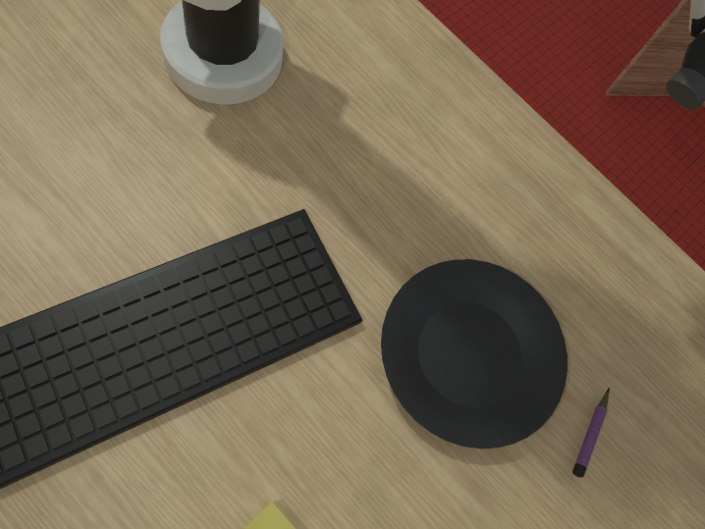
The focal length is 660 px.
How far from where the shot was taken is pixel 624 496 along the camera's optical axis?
2.045 feet

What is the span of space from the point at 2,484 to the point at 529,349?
0.487 metres

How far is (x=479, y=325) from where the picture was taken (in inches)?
26.00

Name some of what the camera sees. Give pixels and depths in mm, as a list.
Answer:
- pen [591,437]: 629 mm
- keyboard [144,348]: 588 mm

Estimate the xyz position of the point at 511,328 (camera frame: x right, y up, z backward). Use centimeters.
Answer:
(16.1, -6.5, -66.4)

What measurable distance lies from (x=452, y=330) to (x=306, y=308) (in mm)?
147

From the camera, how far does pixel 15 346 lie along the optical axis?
571 millimetres

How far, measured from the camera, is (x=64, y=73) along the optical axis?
0.697 m

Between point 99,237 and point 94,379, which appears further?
point 99,237

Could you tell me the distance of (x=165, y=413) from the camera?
58.6cm

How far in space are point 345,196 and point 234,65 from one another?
0.180m

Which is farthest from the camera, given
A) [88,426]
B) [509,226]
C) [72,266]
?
[509,226]

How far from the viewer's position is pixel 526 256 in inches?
27.65

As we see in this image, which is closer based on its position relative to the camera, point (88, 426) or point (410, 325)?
point (88, 426)

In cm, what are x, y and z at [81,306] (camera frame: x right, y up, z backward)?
(-24.4, -3.8, -59.3)

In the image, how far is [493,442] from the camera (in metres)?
0.603

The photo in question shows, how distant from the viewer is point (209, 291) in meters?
0.619

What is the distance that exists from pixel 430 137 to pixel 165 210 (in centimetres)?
29.9
